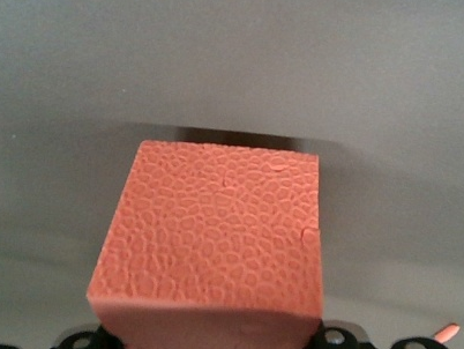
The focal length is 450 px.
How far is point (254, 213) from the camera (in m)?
0.12
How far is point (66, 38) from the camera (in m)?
0.15
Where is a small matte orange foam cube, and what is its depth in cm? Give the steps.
Location: (207, 279)
Endpoints: (97, 266), (321, 283)
Size in pixels = sqrt((321 - 97)^2 + (283 - 266)^2) = 225 px
True size: about 5.6 cm
Depth = focal length * true size / size in pixels = 450 * 5.6 / 225 = 11.2 cm
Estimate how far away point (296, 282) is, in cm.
11.1
